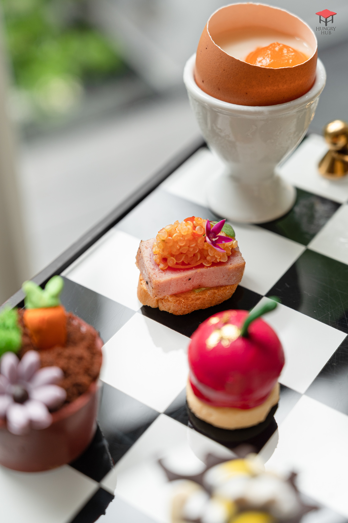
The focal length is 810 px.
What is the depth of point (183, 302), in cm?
29.1
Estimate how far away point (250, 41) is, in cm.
31.7
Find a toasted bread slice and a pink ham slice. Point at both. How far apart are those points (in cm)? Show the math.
Toasted bread slice: pixel (185, 298), depth ≈ 29.1 cm
Pink ham slice: pixel (186, 275), depth ≈ 28.7 cm
Difference across the image ≈ 0.8 cm
Depth difference = 29.1 − 28.7 = 0.4 cm
Distance = √(difference across the image² + depth difference²) = √(0.8² + 0.4²) = 0.9 cm
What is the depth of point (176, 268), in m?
0.287
